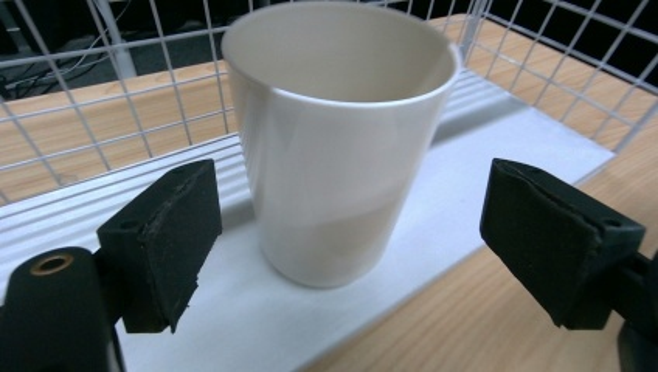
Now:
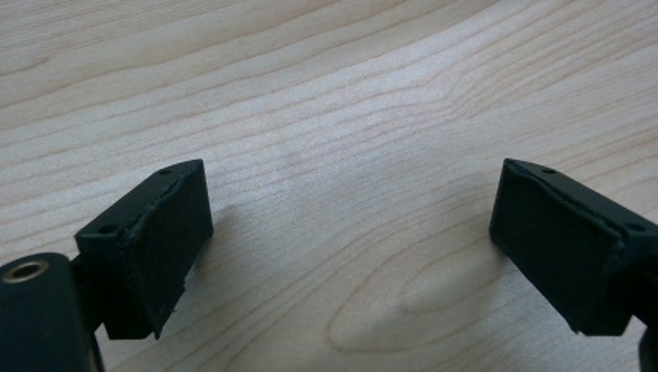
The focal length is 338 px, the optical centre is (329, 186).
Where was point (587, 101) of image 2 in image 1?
out of view
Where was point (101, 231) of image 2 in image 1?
on the gripper
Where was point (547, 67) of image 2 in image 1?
out of view
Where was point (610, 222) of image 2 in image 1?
on the gripper
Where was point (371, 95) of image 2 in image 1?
out of view
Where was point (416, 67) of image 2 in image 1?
out of view
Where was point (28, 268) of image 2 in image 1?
on the gripper
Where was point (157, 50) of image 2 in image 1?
out of view
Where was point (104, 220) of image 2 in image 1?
on the gripper
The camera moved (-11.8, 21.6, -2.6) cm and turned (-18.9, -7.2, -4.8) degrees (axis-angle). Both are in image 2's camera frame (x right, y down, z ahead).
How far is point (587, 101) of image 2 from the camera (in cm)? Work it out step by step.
In image 1: out of view, so can't triangulate
Estimated depth ~ 12.2 cm
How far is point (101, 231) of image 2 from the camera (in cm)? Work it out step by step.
In image 1: it moves with the camera, so can't triangulate
Estimated depth ~ 5.9 cm
